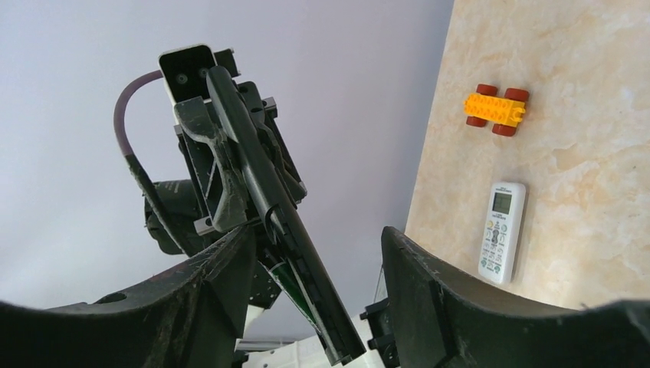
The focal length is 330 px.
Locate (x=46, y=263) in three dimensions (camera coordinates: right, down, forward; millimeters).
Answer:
(-544, 150, 638)

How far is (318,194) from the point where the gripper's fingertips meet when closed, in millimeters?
573

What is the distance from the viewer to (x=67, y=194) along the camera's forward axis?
61.8 cm

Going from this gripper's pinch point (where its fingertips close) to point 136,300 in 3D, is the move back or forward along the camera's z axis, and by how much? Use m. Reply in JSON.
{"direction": "back", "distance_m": 0.082}

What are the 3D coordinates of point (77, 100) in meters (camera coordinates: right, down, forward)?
(-0.443, -0.153, 0.587)

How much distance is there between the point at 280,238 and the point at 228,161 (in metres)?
0.05

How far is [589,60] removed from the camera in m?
0.36

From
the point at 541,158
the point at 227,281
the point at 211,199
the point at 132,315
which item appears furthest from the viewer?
the point at 541,158

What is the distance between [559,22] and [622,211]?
0.788ft

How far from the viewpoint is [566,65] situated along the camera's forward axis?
382 mm

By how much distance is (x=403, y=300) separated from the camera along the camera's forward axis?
108 millimetres

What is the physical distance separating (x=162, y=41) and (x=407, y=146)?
0.53 m

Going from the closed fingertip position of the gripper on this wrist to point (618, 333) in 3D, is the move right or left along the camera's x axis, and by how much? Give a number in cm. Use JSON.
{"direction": "right", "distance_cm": 3.4}

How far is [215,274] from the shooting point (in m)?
0.09

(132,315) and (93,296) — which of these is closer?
(132,315)

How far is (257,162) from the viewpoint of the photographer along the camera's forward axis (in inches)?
5.57

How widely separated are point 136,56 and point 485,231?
64.6cm

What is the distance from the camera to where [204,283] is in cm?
8.5

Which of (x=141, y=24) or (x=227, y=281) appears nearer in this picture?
(x=227, y=281)

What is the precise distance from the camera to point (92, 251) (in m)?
0.65

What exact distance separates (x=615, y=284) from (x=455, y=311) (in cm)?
35.2

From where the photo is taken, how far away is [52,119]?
585 millimetres

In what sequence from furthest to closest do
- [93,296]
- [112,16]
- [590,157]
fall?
1. [93,296]
2. [112,16]
3. [590,157]

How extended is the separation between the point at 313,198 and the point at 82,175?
1.461 feet

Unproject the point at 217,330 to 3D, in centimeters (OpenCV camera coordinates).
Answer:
(-3.1, 4.1, 9.4)

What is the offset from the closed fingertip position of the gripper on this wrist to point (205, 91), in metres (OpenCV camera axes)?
(-0.093, -0.098, 0.120)

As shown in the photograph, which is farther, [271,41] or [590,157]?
[271,41]
